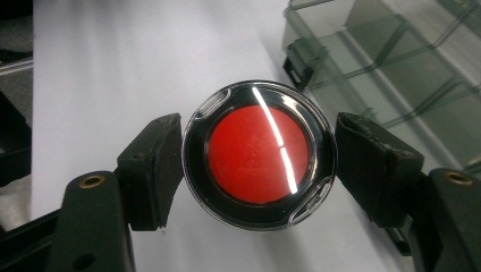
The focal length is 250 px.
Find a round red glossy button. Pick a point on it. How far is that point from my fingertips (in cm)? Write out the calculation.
Where the fingertips would meet: pixel (259, 150), depth ~ 11.2 cm
Round red glossy button: pixel (258, 150), depth ~ 8.7 cm
Forward = object depth - fingertip depth = 8.7 - 11.2 = -2.5 cm
Right of the fingertips ~ -0.3 cm
Down from the fingertips ~ -0.1 cm
Total distance = sqrt(forward**2 + right**2 + down**2) = sqrt((-2.5)**2 + (-0.3)**2 + (-0.1)**2) = 2.5 cm
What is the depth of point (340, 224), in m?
0.145
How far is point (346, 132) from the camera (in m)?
0.090
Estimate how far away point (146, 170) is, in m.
0.068
